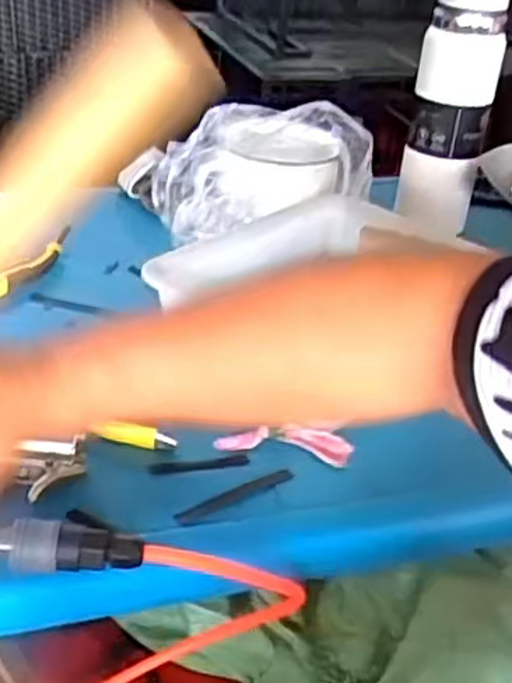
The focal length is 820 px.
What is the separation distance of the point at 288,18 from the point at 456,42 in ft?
4.951

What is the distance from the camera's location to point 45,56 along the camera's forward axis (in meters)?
1.993

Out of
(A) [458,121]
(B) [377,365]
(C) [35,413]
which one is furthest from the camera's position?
(A) [458,121]

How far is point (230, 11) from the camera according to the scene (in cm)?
210.6

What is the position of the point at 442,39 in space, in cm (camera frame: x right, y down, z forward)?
(19.1, -30.8, 83.3)

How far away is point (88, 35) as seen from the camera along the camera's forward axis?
6.898 feet

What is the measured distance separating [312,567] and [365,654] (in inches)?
19.92

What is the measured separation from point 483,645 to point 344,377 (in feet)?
2.303

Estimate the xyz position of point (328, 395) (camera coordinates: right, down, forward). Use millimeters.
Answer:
(31, 23, 365)

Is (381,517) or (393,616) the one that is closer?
(381,517)

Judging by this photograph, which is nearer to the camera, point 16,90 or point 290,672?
point 290,672

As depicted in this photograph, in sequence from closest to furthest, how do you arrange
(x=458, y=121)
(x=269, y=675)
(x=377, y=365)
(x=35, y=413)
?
(x=35, y=413) < (x=377, y=365) < (x=458, y=121) < (x=269, y=675)

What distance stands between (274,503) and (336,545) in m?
0.047

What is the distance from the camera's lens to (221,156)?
0.894 meters

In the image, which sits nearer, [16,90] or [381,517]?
[381,517]

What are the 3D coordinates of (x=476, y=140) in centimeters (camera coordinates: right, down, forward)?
(23.8, -21.7, 88.8)

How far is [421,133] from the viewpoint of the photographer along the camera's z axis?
0.896 metres

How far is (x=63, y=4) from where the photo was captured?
2.015m

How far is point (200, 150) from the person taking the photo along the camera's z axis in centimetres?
89.7

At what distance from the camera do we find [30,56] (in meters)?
1.963

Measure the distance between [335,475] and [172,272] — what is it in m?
0.214

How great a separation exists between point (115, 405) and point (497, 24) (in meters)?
0.679

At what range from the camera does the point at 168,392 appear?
0.337m
